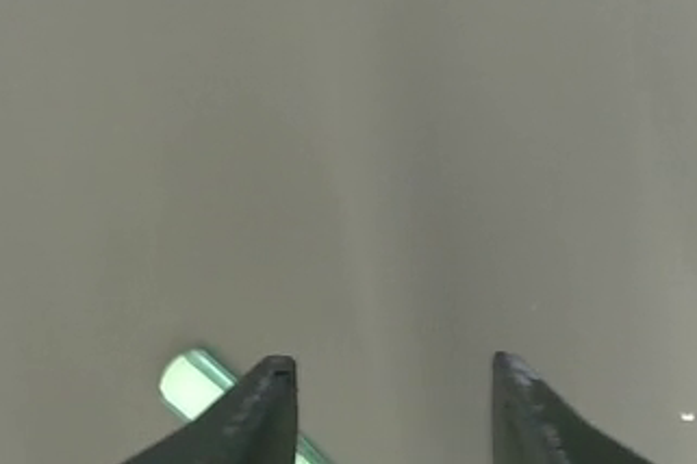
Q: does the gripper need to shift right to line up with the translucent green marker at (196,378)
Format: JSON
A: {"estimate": false}
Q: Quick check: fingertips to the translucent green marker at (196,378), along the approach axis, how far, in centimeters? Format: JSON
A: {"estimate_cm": 10.4}
